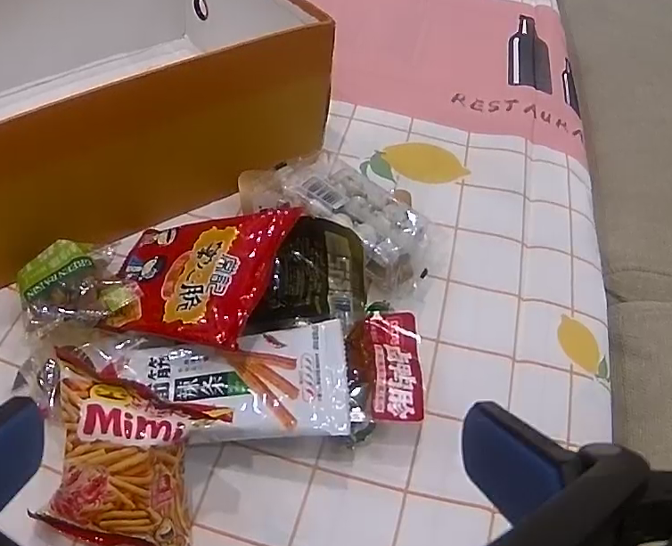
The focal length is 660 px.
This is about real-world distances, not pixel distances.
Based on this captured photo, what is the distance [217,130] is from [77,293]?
5.34 inches

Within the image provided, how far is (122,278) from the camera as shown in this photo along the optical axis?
1.144 feet

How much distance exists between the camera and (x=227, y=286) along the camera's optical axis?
0.333m

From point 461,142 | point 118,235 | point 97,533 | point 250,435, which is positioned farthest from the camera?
point 461,142

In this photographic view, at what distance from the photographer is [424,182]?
0.488 m

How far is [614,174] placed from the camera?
1.769 feet

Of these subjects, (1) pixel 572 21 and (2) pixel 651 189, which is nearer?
(2) pixel 651 189

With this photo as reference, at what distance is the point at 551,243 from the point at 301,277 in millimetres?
189

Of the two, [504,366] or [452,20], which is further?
[452,20]

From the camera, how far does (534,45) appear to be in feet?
2.121

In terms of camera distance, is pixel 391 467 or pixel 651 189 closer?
pixel 391 467

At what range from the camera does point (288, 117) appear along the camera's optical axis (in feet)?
1.429

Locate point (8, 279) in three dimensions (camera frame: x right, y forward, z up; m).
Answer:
(-0.200, 0.376, -0.005)

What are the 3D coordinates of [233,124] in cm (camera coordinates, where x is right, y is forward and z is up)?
(-6.3, 40.8, 9.3)

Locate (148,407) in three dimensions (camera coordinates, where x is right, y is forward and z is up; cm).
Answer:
(-8.0, 27.7, -5.9)

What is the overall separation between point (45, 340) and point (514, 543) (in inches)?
11.92

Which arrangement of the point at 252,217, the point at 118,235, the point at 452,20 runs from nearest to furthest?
the point at 252,217, the point at 118,235, the point at 452,20

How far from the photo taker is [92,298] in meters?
0.339

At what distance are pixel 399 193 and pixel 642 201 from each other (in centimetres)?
22.4

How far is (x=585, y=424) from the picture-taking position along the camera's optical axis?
362 mm

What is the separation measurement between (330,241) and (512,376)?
0.132 metres

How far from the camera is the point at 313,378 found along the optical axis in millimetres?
322

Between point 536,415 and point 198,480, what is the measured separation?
0.188 metres
